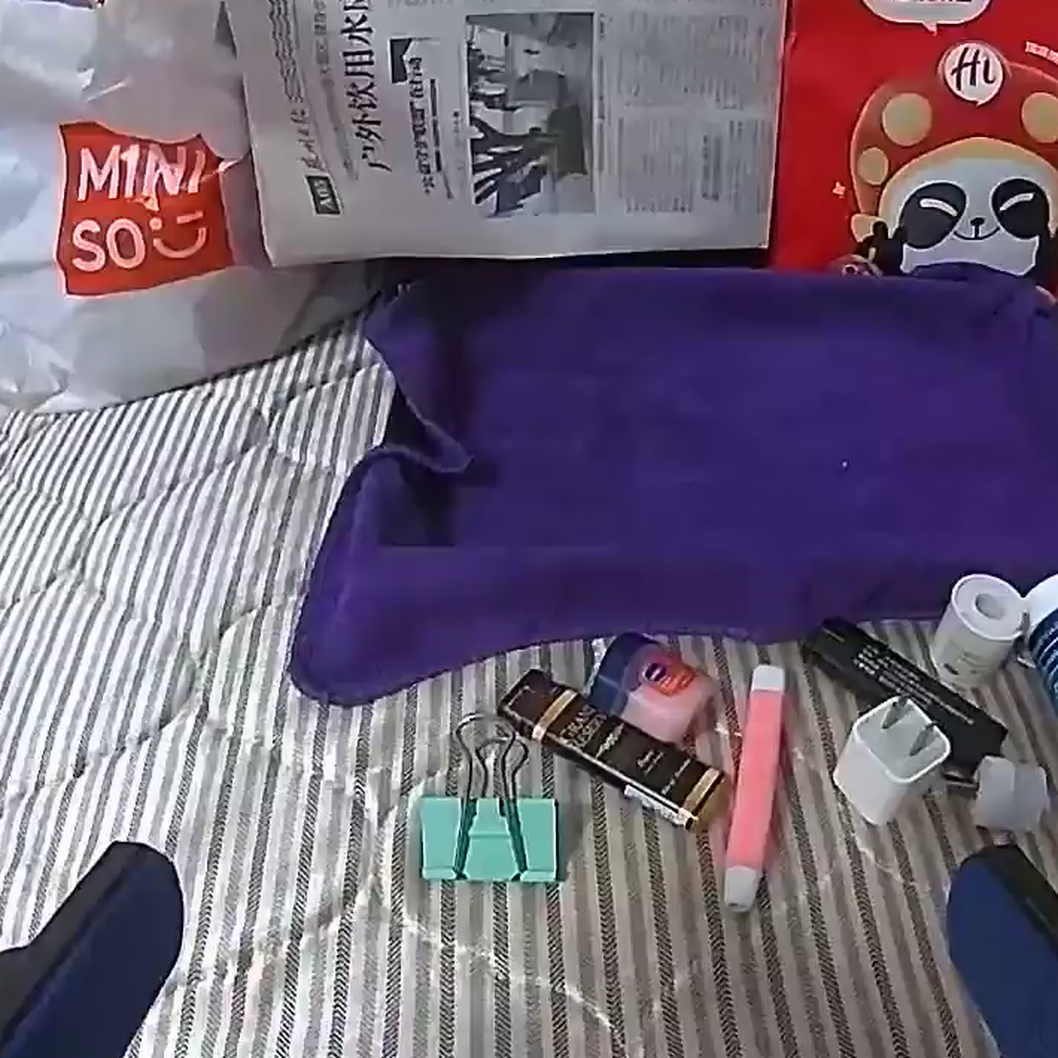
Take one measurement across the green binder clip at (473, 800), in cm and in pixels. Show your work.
Actual size ≈ 4.1 cm
Endpoints: (419, 800), (553, 800)
Apparent size = 553 - 419 = 134 px
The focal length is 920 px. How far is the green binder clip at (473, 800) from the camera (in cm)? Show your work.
Depth = focal length * actual size / apparent size = 920 * 4.1 / 134 = 28.1 cm
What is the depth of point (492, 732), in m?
0.31
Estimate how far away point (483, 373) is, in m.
0.44
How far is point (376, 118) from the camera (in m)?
0.38
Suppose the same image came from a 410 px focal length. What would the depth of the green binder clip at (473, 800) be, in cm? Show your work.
Depth = focal length * actual size / apparent size = 410 * 4.1 / 134 = 12.5 cm
